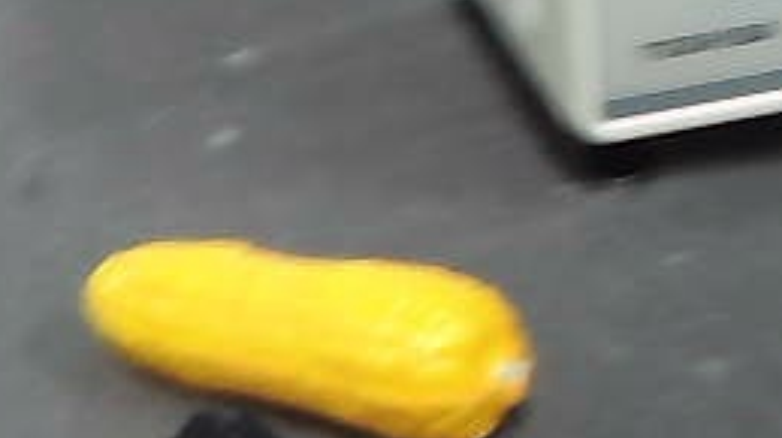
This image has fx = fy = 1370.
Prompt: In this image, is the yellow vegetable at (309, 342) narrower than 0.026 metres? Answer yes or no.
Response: No.

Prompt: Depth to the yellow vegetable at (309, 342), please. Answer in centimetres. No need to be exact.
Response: Looks like 35 centimetres.

